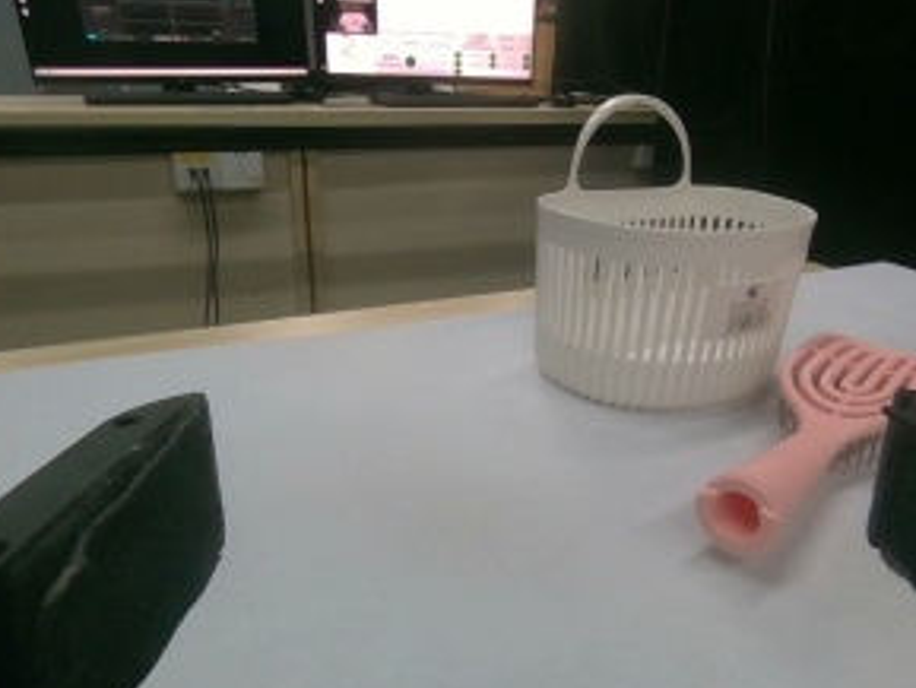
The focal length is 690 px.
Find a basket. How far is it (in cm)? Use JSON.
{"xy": [670, 261], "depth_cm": 33.1}
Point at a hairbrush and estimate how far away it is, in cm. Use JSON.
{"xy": [841, 375], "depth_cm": 34.9}
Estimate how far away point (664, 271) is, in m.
0.334
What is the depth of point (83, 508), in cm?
6.2
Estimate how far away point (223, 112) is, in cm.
130.5
